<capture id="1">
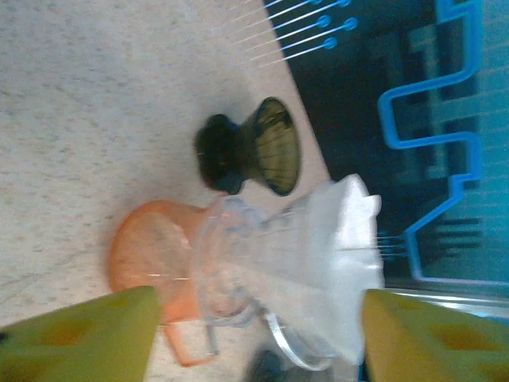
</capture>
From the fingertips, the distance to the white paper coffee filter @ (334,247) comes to three inches.
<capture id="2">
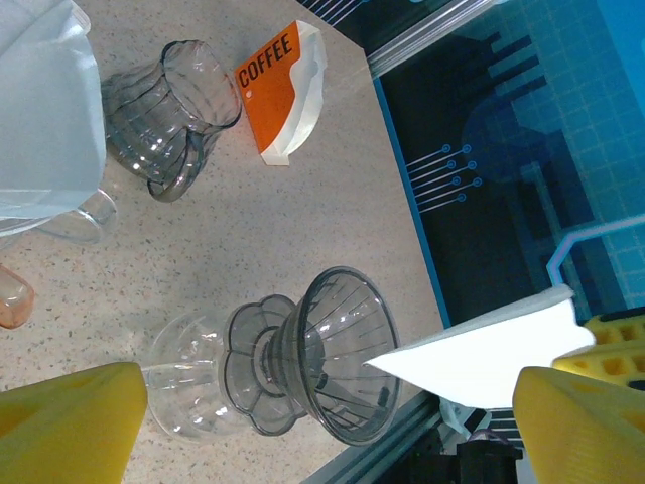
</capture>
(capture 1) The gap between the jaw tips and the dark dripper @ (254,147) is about nine inches.
